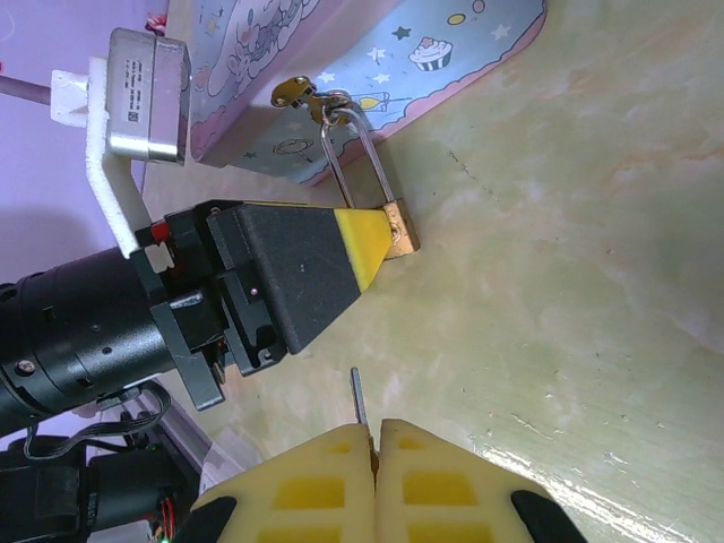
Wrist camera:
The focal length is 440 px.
(1) Not the pixel distance, the real one: how far is the spot at pixel (388, 259) from the spot at pixel (324, 101)?
Solution: about 3.1 inches
(2) Not the pixel distance, the real one: how far is the spot at pixel (136, 360) from the spot at pixel (361, 311)?
Solution: about 4.4 inches
(3) Not the pixel distance, the real one: how far is the spot at pixel (513, 183) from the spot at pixel (301, 29)?
Solution: about 3.9 inches
(4) Looking at this photo, is the spot at pixel (388, 259) or the spot at pixel (276, 62) farther from where the picture was taken?
Solution: the spot at pixel (388, 259)
